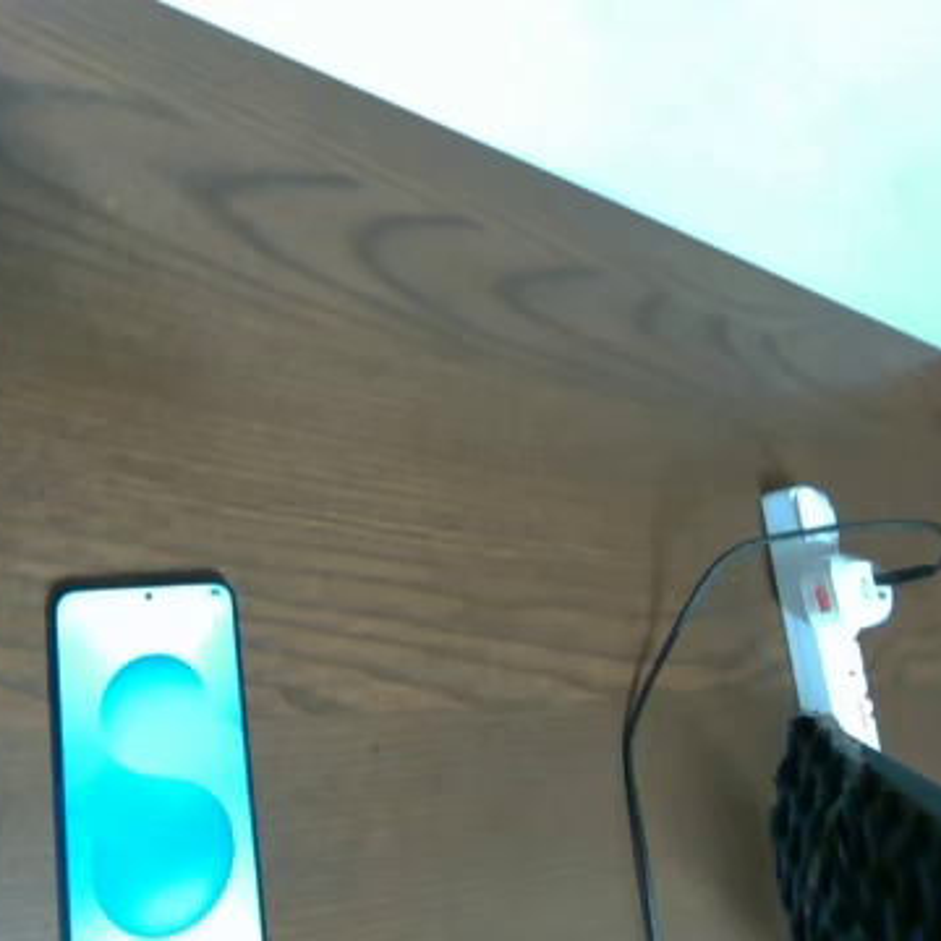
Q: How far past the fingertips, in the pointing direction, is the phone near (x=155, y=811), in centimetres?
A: Still 15.7cm.
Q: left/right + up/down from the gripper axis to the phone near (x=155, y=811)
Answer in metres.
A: The gripper should go 0.086m left and 0.181m down.
